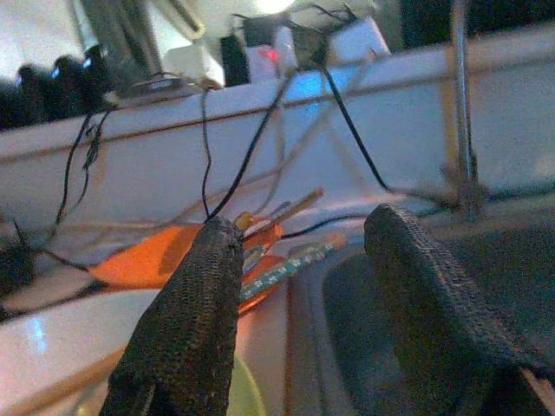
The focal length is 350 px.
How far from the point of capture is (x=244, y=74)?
56.6 centimetres

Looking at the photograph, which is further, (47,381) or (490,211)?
(490,211)

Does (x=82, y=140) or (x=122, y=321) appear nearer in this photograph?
(x=122, y=321)

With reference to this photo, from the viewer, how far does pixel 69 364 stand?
0.751 feet

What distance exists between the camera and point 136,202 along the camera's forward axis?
55.3 cm

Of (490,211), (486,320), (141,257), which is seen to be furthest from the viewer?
(490,211)

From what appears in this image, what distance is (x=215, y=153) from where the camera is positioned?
527mm

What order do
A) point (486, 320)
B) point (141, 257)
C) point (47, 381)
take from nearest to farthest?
1. point (486, 320)
2. point (47, 381)
3. point (141, 257)

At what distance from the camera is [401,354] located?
7.7 centimetres

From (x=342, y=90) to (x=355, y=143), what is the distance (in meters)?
0.077

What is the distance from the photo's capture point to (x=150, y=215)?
0.556m

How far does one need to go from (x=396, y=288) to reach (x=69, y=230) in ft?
2.020

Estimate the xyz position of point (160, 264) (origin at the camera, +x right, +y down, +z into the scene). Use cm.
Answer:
(-14.4, 6.7, 42.7)

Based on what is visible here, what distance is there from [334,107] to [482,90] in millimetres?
213

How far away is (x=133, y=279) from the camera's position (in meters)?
0.380

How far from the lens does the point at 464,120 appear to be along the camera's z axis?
47.1 cm

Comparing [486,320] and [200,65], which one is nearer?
[486,320]

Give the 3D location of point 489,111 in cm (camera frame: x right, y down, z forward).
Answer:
(30.6, -14.3, 50.9)

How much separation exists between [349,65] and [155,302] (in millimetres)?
480

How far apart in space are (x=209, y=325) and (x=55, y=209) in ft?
2.022

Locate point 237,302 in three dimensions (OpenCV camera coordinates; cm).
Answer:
(-1.1, 2.3, 8.8)

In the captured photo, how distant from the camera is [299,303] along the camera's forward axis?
352 mm

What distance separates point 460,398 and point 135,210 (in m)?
0.561
